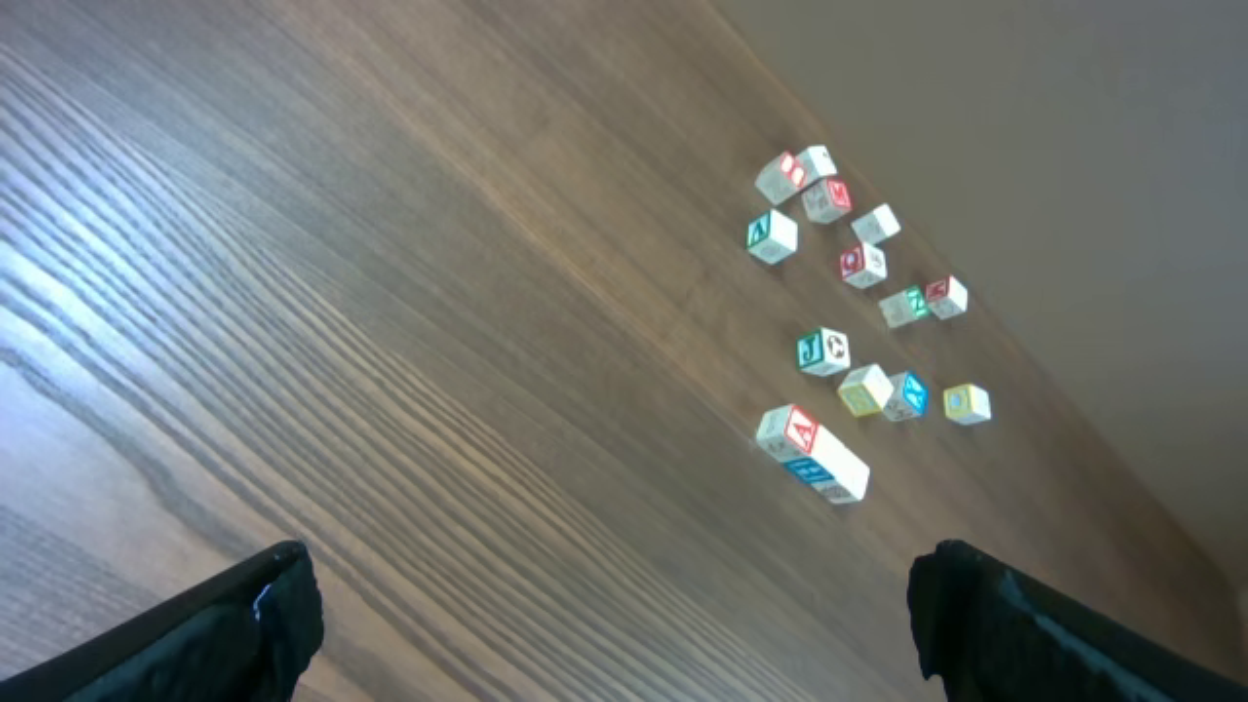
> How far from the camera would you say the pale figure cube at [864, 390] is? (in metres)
It's 0.529 metres away.
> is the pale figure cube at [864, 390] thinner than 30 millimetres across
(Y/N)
N.
